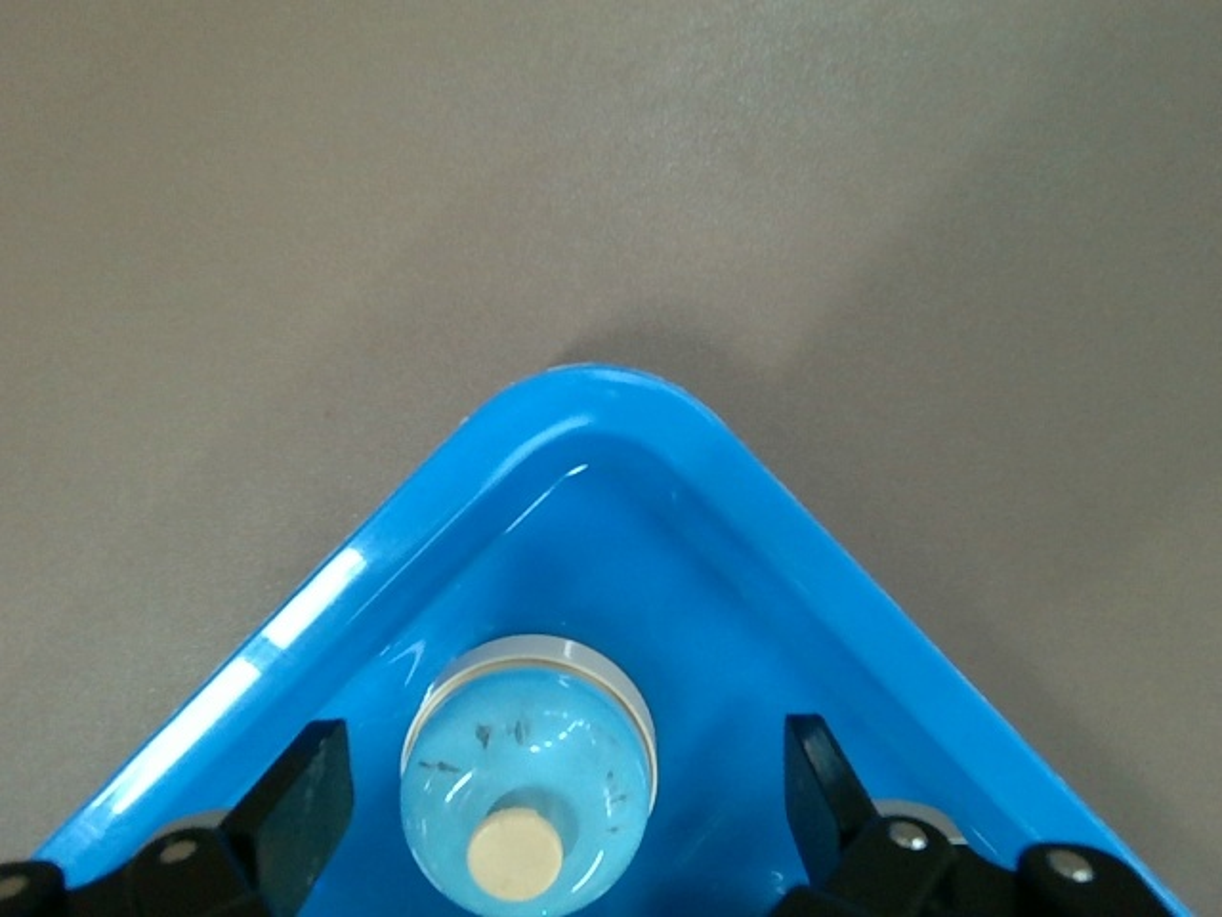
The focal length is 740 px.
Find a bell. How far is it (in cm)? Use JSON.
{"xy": [527, 772], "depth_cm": 15.7}
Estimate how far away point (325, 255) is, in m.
0.185
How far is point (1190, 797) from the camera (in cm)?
20.2
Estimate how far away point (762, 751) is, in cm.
19.7
